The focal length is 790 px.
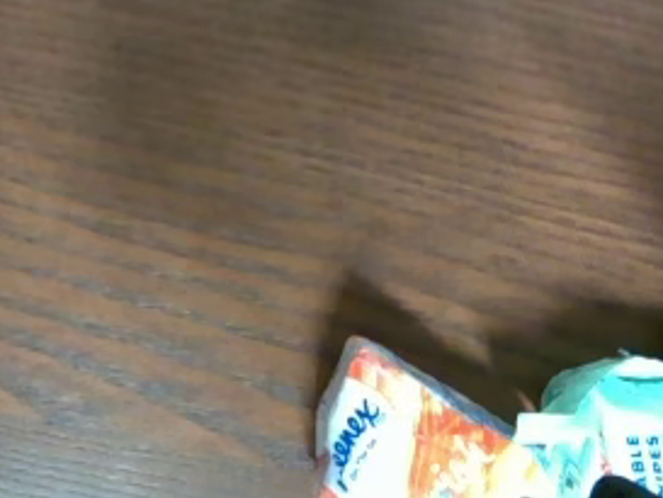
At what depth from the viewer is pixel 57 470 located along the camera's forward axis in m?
0.243

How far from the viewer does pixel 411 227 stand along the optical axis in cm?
27.3

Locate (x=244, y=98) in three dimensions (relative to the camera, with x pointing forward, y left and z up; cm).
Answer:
(26.6, 3.0, 5.1)

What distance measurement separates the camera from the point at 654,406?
24.1 cm

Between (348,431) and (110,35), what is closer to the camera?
(348,431)

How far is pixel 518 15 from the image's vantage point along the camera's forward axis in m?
0.287

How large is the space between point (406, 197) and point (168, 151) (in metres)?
0.081

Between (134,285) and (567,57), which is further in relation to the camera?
(567,57)

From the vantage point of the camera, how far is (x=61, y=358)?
9.70 inches

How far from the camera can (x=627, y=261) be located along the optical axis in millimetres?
286

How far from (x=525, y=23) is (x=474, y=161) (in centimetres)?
5.3

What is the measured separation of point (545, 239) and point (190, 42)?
0.449 ft

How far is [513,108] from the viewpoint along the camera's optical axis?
0.283 meters

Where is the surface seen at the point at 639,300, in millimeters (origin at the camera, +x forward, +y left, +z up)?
(285, -101, -17)

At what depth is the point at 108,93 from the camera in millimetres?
257

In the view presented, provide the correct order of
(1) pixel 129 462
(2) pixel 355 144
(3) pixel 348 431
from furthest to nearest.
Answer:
(2) pixel 355 144
(1) pixel 129 462
(3) pixel 348 431

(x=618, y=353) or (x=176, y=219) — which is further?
(x=618, y=353)

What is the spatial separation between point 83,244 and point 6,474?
3.09 inches

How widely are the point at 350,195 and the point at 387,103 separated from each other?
0.113 ft

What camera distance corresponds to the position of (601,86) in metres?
0.290

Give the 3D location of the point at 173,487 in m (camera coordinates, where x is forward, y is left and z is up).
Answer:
(0.250, 0.051, -0.077)

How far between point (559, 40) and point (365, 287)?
0.362 feet

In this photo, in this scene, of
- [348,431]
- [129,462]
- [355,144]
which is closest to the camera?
[348,431]
